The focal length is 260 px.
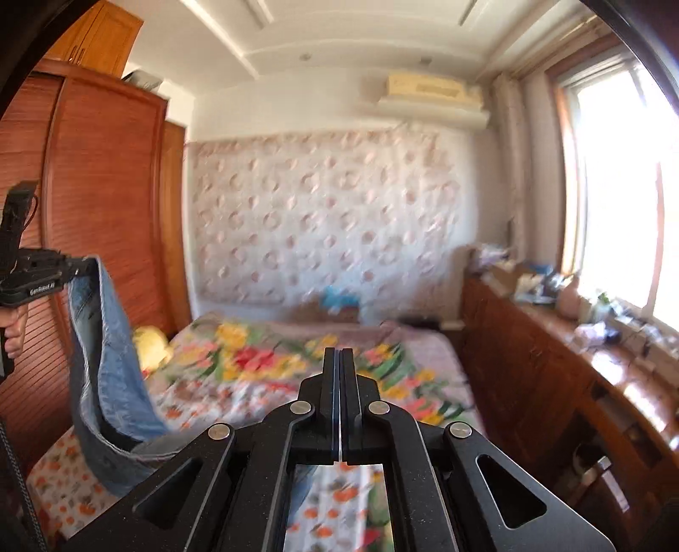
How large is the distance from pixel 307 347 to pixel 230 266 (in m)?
1.385

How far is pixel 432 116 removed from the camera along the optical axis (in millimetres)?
1713

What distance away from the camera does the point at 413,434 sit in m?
0.070

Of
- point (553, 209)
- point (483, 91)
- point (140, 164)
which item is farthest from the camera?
point (483, 91)

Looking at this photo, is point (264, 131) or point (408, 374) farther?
point (264, 131)

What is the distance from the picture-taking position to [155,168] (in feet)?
3.505

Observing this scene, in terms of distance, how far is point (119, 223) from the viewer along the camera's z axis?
899 mm

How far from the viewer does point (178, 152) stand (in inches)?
74.58

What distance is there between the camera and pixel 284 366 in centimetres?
115.1

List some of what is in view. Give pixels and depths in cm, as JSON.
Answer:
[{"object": "bed", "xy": [403, 353], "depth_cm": 129.4}]

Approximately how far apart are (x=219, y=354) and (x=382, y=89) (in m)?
2.299

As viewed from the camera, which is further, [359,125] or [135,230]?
[359,125]

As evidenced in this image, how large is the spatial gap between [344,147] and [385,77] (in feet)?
2.613

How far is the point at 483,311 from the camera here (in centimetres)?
162.0

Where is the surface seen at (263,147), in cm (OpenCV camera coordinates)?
(-61.7, -122.4, 198.9)

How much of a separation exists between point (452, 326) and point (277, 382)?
5.321 feet

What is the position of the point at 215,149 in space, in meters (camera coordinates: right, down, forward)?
(-1.093, -1.290, 2.016)

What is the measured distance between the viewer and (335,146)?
1.947 meters
